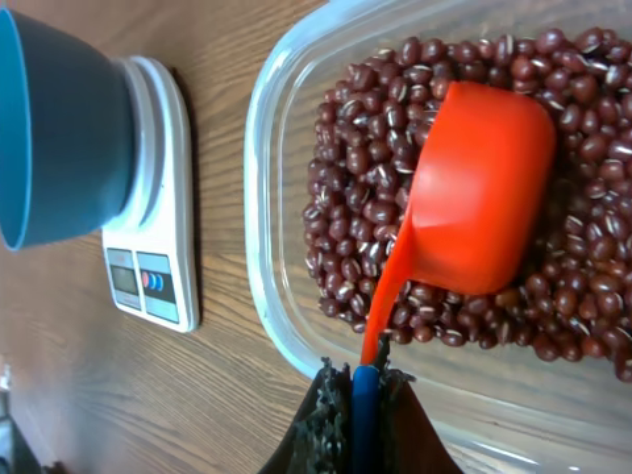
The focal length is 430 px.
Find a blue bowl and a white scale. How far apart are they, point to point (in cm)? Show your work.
Blue bowl: pixel (59, 133), depth ≈ 25.7 cm
White scale: pixel (148, 236), depth ≈ 34.0 cm
Offset across the image ≈ 6.3 cm
Depth offset = 34.0 - 25.7 = 8.3 cm
Straight-line distance = sqrt(offset across the image^2 + depth offset^2) = sqrt(6.3^2 + 8.3^2) = 10.4 cm
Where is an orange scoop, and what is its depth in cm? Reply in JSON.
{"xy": [487, 152], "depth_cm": 10.2}
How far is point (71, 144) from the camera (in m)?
0.264
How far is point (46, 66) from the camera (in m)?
0.254
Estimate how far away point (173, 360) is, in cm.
37.4
